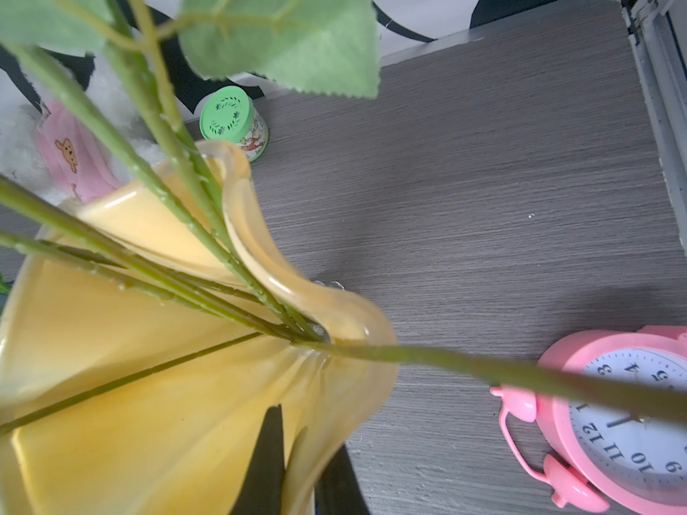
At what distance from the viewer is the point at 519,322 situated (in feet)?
0.859

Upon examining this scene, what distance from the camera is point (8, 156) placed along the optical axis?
35.0 cm

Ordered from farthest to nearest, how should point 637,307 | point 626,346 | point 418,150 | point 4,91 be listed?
1. point 4,91
2. point 418,150
3. point 637,307
4. point 626,346

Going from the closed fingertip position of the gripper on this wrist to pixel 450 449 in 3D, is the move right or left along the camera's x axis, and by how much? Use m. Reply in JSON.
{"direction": "right", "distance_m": 0.098}

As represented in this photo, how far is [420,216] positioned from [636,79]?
0.212 m

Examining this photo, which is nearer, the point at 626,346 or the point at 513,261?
the point at 626,346

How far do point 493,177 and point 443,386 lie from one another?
0.622 ft

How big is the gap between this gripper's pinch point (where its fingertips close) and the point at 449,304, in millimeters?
213

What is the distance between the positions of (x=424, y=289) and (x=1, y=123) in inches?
26.23

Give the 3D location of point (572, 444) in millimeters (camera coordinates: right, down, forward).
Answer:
(151, 117, 207)

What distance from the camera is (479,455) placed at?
0.818 ft

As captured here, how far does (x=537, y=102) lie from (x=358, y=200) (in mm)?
191

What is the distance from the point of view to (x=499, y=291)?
0.271 meters

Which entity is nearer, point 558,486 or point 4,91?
point 558,486

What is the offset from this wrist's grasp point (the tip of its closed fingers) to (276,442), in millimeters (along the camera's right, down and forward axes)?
(-9, -6, -20)

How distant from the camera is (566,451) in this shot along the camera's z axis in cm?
20.8

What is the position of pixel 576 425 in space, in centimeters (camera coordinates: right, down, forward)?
(16.1, 11.0, 21.7)

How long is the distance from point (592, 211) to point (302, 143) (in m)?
0.294

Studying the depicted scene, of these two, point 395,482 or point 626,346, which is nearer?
point 626,346

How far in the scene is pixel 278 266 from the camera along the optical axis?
0.086 meters

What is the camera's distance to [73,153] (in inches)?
13.55

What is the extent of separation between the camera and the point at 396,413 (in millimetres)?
271

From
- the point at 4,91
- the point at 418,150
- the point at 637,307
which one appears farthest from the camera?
the point at 4,91

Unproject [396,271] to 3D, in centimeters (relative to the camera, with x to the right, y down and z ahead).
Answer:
(5.1, 1.4, 29.7)

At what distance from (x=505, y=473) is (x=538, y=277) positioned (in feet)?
0.499

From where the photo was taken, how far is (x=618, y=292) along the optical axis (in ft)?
0.823

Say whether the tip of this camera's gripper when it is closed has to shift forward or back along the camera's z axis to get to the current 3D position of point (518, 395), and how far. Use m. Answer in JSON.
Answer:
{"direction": "forward", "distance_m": 0.145}
